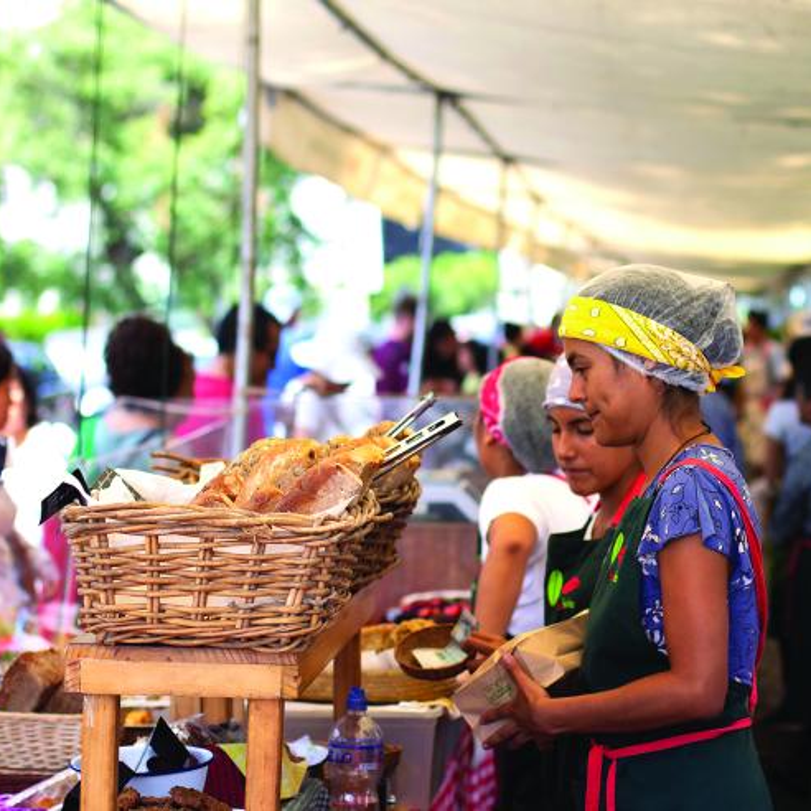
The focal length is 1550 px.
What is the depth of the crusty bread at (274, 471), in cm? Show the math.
Endpoints: (306, 439), (241, 507)
True size ≈ 15.5 cm
Apparent size = sqrt((306 - 241)^2 + (507 - 439)^2) = 94 px
Depth = focal length * true size / apparent size = 1550 * 15.5 / 94 = 255.6 cm
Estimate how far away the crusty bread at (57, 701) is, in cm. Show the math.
Endpoints: (38, 705), (82, 704)
True size ≈ 9.4 cm
Apparent size = sqrt((82 - 38)^2 + (705 - 704)^2) = 44 px
Depth = focal length * true size / apparent size = 1550 * 9.4 / 44 = 331.1 cm
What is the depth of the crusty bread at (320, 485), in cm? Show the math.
Endpoints: (283, 513), (343, 463)
True size ≈ 12.4 cm
Apparent size = sqrt((343 - 283)^2 + (513 - 463)^2) = 78 px
Depth = focal length * true size / apparent size = 1550 * 12.4 / 78 = 246.4 cm
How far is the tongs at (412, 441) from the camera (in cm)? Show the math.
Endpoints: (374, 474), (461, 418)
True size ≈ 18.1 cm
Apparent size = sqrt((461 - 374)^2 + (474 - 418)^2) = 103 px
Depth = focal length * true size / apparent size = 1550 * 18.1 / 103 = 272.4 cm
